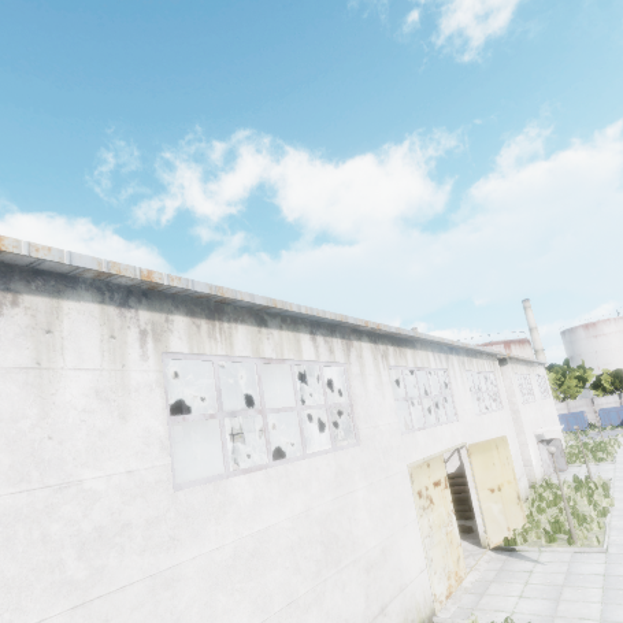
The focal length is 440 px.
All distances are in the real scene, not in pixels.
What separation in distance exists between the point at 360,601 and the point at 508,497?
35.9 feet

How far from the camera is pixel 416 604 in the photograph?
35.1 ft

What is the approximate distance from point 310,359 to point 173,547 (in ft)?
16.2

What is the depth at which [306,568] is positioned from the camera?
310 inches

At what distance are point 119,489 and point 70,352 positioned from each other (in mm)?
1885

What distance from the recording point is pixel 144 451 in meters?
6.01

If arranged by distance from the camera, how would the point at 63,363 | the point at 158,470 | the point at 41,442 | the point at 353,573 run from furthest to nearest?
1. the point at 353,573
2. the point at 158,470
3. the point at 63,363
4. the point at 41,442

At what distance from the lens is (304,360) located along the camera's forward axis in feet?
32.3

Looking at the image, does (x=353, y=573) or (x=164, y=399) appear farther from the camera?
(x=353, y=573)

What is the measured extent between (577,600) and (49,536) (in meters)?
12.9

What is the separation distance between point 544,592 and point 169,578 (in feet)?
37.3

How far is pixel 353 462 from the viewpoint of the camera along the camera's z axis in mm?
10187

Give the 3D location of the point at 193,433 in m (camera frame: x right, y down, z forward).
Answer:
(-7.18, 7.60, 26.32)

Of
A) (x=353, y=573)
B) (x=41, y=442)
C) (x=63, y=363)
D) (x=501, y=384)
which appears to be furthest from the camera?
(x=501, y=384)

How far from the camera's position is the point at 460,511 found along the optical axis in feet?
68.1

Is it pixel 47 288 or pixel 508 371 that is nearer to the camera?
pixel 47 288

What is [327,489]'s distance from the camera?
9088 mm

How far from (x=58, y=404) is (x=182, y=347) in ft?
6.99

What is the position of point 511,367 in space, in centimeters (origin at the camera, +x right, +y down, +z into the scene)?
(1293, 381, 2807)

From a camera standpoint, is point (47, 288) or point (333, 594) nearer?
point (47, 288)

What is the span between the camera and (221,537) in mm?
6595

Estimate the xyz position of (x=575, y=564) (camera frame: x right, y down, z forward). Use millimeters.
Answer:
(8440, 8162, 13432)

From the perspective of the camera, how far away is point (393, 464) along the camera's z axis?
11.7 meters
